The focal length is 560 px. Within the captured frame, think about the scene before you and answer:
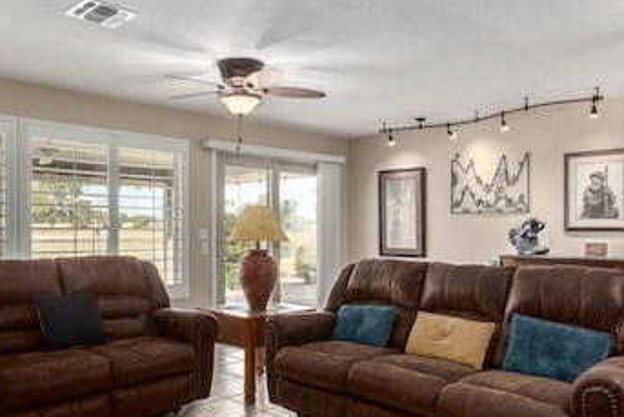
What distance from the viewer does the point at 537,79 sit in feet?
15.7

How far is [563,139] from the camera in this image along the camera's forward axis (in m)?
5.75

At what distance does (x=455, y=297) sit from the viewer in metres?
3.61

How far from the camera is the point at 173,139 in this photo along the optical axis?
229 inches

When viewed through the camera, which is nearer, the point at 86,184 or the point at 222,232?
the point at 86,184

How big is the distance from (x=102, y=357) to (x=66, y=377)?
0.28 m

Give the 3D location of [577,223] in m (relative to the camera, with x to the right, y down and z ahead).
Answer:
(2.62, 0.15, 5.62)

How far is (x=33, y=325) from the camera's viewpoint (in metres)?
3.67

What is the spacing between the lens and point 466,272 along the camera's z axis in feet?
11.9

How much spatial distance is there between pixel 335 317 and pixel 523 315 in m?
1.31

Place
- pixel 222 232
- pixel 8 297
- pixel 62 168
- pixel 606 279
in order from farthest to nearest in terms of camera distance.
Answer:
1. pixel 222 232
2. pixel 62 168
3. pixel 8 297
4. pixel 606 279

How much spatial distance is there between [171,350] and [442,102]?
3593 millimetres

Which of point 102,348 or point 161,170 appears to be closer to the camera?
point 102,348

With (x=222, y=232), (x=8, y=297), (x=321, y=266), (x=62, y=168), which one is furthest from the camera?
(x=321, y=266)

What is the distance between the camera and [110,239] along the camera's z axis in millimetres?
5244

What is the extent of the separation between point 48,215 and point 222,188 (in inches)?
77.8

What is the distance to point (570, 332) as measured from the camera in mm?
2999

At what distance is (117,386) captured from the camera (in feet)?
11.0

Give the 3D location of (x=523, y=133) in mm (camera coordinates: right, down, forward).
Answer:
(2225, -777, 6035)

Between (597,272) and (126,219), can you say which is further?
(126,219)

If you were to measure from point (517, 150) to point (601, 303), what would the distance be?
3.34 m

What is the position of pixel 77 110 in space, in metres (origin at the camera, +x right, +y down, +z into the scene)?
(-2.14, -0.89, 5.13)

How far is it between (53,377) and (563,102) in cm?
509
